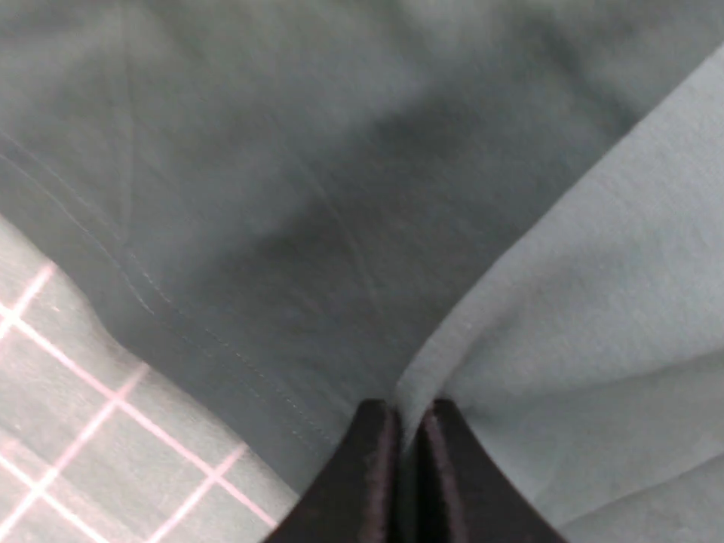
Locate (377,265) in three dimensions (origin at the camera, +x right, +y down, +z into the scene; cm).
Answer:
(0.4, -0.2, 19.4)

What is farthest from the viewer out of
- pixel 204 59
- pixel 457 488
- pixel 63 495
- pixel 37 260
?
pixel 63 495

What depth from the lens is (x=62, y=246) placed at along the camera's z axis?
0.20 m

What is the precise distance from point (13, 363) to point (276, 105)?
0.384ft

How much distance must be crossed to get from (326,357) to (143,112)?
0.280ft

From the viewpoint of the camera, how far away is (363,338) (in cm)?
20.1

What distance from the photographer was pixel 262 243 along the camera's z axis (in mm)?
195

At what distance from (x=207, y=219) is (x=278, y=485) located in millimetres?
89

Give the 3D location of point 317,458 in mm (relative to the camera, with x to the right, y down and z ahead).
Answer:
(-14, 59, 215)

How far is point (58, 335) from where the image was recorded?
0.696 ft

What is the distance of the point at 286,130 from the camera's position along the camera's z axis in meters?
0.18

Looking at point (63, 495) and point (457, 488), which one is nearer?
point (457, 488)

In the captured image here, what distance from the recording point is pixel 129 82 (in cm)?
18.5

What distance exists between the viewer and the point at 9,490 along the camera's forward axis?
9.18 inches

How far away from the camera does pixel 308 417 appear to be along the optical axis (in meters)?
0.21

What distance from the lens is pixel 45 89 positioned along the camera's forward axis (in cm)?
18.8

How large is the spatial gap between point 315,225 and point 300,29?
0.05 metres

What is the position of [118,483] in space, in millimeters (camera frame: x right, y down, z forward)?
(-79, 70, 227)

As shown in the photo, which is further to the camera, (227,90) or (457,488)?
(227,90)

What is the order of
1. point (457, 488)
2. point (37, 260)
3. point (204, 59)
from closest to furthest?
point (457, 488) < point (204, 59) < point (37, 260)

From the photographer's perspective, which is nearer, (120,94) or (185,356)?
(120,94)
